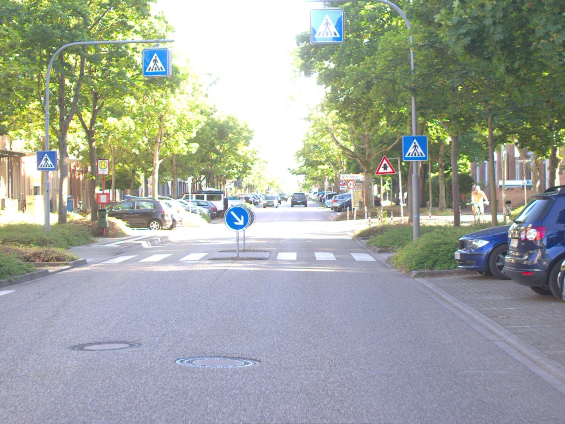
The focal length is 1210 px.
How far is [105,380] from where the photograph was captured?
32.8 feet

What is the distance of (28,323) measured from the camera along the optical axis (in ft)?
49.7

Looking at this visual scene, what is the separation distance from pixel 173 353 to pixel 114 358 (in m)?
0.64

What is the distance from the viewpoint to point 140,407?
343 inches

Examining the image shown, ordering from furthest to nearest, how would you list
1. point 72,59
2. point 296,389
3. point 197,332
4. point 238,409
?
1. point 72,59
2. point 197,332
3. point 296,389
4. point 238,409

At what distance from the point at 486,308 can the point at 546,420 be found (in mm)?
8022

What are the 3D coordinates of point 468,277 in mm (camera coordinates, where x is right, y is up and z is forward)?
(3504, -1217, 22768)

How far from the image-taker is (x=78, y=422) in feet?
26.9

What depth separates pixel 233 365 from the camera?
1101 cm

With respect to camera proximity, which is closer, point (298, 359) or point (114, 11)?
point (298, 359)

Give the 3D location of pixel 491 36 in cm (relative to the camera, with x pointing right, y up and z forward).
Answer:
(318, 265, 1837)

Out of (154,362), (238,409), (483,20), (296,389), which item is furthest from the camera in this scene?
(483,20)

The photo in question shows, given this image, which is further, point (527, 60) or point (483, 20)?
point (527, 60)

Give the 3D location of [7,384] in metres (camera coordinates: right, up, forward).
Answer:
(-2.28, -1.42, 10.07)

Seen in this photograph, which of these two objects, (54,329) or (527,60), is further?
(527,60)

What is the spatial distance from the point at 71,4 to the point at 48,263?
11.7 metres

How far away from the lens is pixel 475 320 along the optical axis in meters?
15.1

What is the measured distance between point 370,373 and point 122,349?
2.93 m

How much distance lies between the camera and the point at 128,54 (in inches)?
1582

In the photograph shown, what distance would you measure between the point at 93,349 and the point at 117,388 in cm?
282

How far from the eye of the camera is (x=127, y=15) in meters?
44.1

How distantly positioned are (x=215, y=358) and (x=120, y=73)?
99.2 ft

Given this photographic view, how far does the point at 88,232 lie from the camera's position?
3959 centimetres
